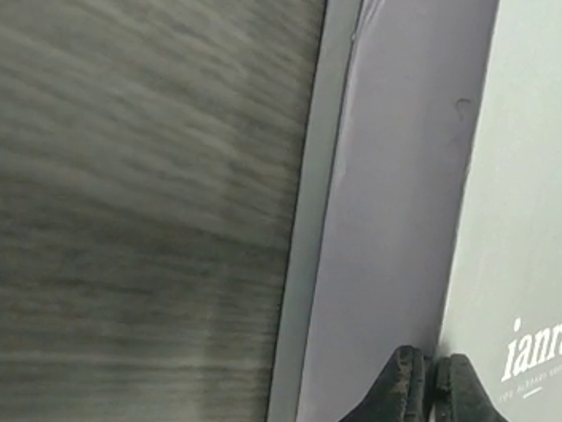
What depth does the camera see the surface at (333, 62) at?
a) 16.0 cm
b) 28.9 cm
a)
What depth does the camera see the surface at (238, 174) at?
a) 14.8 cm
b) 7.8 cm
a)
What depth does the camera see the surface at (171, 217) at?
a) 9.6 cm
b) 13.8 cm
b)
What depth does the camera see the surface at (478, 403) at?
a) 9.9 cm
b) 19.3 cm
a)
